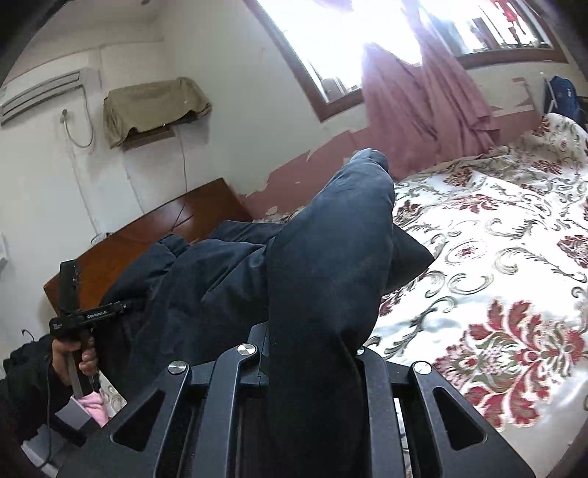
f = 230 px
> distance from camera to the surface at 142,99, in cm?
106.4cm
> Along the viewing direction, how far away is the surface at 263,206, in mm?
1712mm
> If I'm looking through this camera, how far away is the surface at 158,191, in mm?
1317mm
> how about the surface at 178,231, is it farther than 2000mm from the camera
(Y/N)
N
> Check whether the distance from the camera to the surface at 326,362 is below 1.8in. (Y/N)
N
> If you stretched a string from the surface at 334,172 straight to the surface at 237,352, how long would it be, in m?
1.329m
